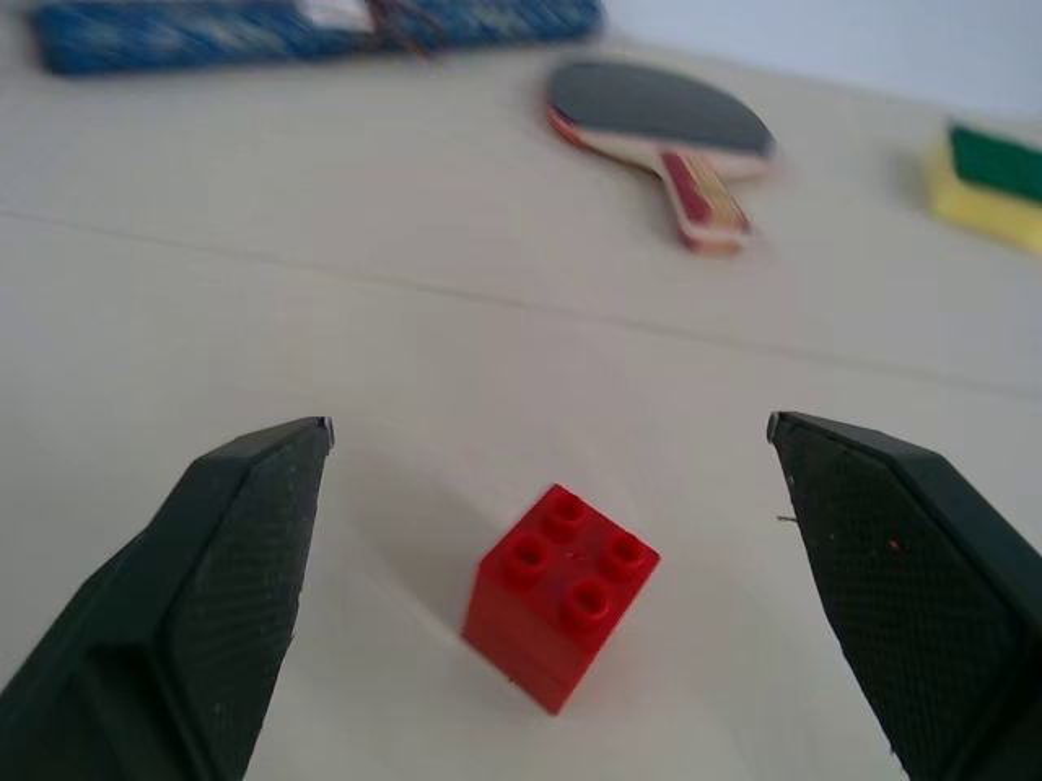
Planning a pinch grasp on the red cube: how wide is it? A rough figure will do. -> Roughly 3 centimeters.
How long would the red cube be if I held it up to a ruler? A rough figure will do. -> close to 4 centimeters
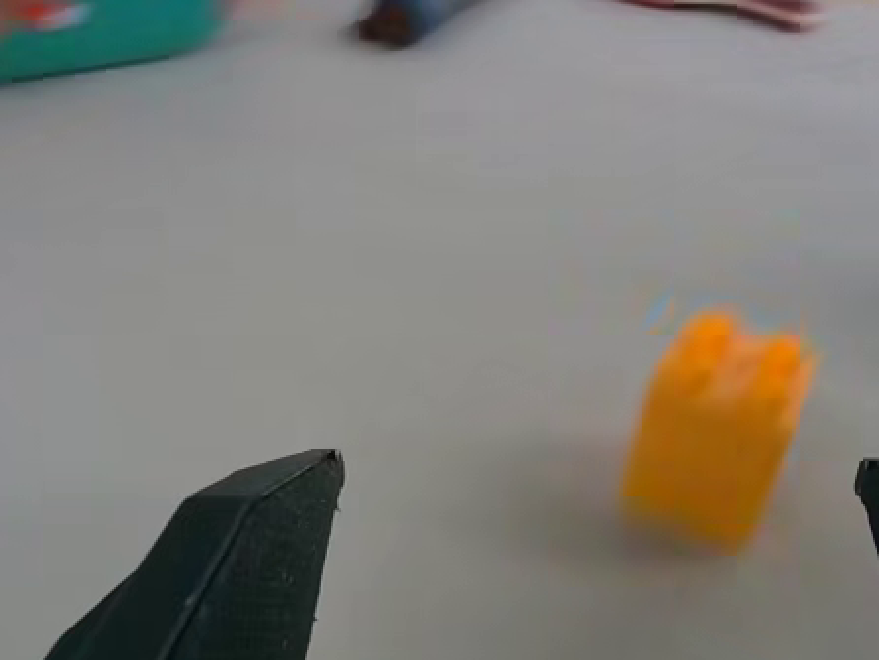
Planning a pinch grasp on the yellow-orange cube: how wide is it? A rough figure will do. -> Roughly 3 centimeters.
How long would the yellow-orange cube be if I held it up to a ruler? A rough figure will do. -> close to 5 centimeters
